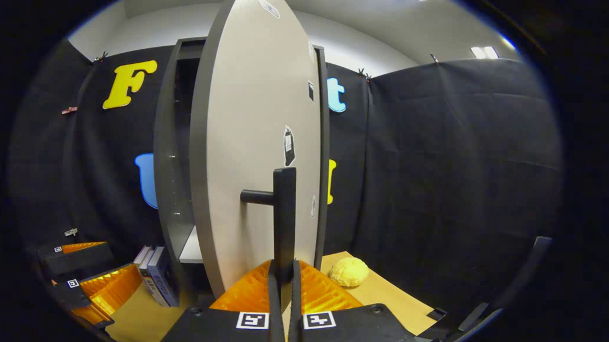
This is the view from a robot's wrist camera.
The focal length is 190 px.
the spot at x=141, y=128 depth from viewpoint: 569 millimetres
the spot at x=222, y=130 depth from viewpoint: 108 millimetres
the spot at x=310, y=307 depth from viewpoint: 71 millimetres
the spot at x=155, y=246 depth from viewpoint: 604 millimetres
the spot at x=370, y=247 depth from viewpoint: 1221 millimetres
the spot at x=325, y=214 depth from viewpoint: 466 millimetres
